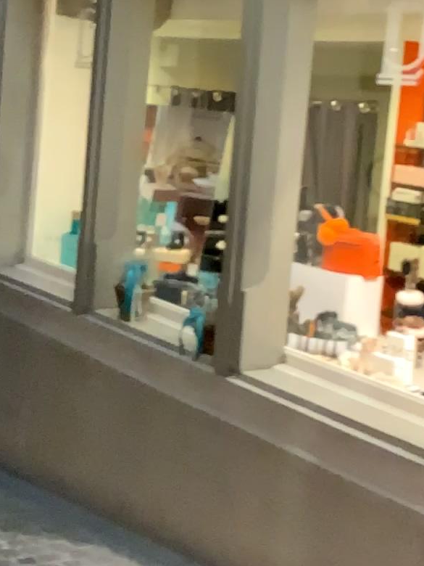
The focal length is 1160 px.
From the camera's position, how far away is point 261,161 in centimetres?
423

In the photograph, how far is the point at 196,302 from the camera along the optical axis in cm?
455

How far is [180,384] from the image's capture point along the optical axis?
455 centimetres

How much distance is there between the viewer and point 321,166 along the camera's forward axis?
4.34 meters

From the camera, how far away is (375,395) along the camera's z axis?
13.1 ft

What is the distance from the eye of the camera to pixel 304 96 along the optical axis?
14.0 feet

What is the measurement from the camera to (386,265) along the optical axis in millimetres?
4959
